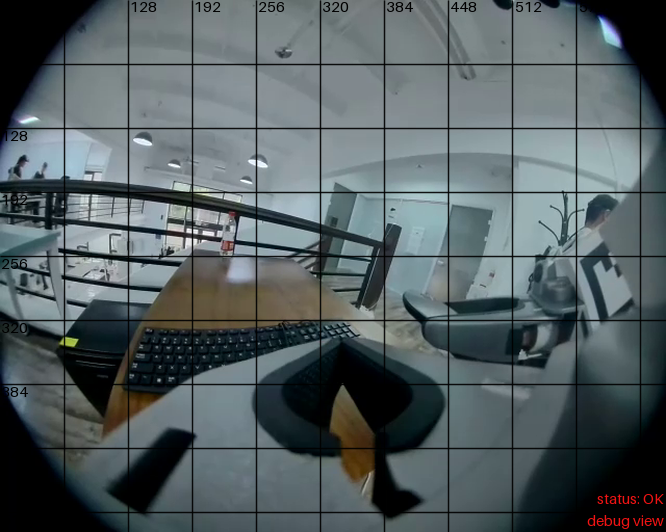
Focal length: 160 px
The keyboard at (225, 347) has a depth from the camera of 0.21 m.
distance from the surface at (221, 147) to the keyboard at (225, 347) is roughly 7.03 m
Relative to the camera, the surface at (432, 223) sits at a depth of 3.22 m.
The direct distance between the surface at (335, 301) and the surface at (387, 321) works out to 1.84 m.
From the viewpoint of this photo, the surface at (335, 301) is 0.57 m away.
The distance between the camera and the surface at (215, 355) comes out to 0.19 m.
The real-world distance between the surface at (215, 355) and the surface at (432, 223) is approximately 4.01 m.
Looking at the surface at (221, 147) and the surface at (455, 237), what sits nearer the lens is the surface at (455, 237).
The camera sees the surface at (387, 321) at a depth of 2.12 m.
